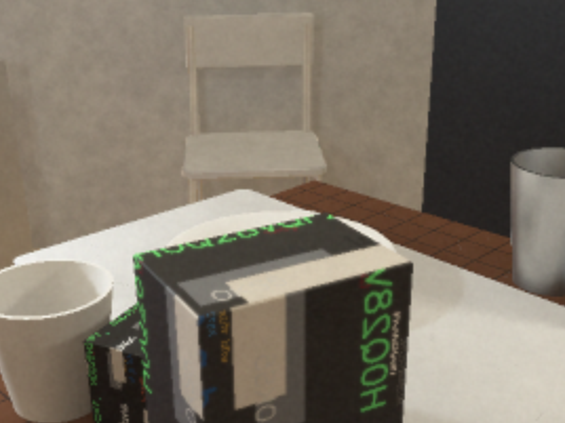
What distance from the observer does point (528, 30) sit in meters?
1.008

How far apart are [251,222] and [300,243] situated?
0.452 m

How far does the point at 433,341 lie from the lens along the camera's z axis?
2.055 ft

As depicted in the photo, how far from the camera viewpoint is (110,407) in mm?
502

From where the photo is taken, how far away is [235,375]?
31.1cm

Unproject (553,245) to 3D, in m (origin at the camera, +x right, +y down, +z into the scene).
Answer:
(0.216, 0.027, 0.679)

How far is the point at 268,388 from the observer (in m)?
0.321

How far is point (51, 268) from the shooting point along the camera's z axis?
57.2 cm

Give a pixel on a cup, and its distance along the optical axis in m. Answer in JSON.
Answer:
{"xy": [553, 217], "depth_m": 0.669}

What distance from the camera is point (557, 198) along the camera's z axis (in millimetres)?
661

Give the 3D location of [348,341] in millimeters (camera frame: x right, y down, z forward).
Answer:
(26, 52, 334)

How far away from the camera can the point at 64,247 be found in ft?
2.618
